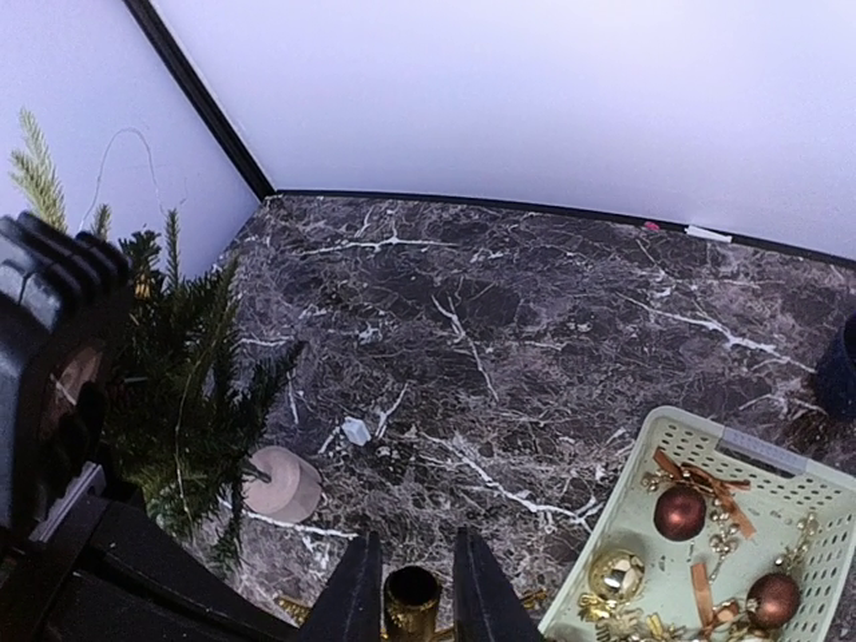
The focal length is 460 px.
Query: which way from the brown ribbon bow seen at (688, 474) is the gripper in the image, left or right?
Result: left
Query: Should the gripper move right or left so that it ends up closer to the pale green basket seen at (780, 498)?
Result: right
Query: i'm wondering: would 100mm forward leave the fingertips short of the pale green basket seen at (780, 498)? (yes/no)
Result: yes
